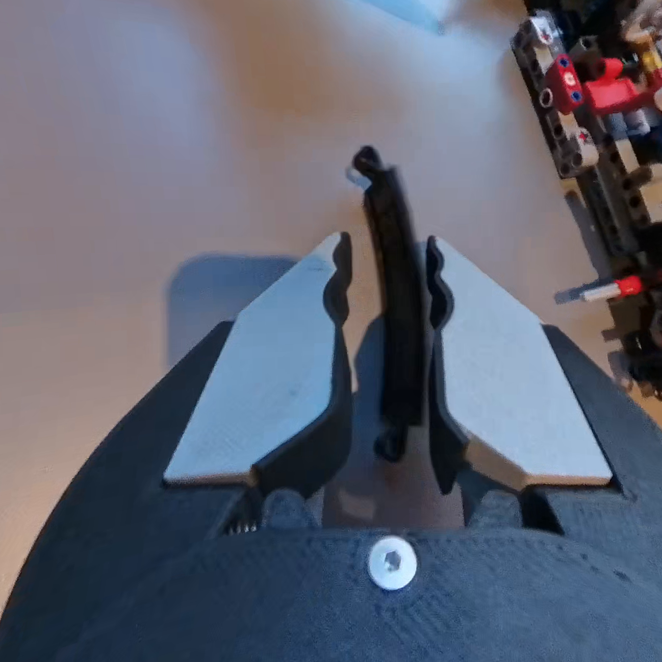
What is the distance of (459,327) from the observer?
9.0 cm

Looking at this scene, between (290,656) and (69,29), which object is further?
(69,29)

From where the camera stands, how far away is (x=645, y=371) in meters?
0.142

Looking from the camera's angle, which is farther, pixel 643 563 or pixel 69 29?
pixel 69 29

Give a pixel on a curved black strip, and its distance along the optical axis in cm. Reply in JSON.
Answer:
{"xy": [396, 299], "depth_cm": 14.7}

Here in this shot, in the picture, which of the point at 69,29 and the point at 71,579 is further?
the point at 69,29

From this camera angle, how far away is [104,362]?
0.142 m

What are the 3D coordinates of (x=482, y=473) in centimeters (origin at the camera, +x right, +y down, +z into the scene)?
(2.6, 2.3, 6.8)

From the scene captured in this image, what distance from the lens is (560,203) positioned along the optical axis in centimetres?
16.2

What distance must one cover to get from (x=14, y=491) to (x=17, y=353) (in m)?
0.039

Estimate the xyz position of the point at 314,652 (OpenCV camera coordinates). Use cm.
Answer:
(-0.1, 3.3, 4.8)

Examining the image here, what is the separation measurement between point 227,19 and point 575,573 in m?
0.201

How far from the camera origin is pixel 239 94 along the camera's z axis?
155 millimetres

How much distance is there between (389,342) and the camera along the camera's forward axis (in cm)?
14.7

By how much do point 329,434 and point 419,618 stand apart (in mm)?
31

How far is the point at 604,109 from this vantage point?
140 mm

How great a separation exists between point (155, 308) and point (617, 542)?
0.446 ft

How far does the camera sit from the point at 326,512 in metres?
0.142
